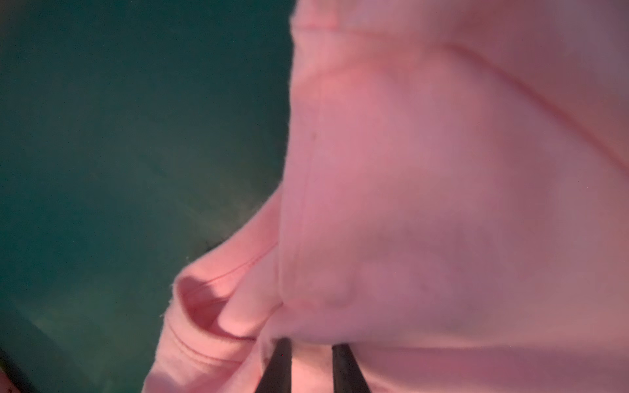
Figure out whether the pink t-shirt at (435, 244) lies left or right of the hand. right
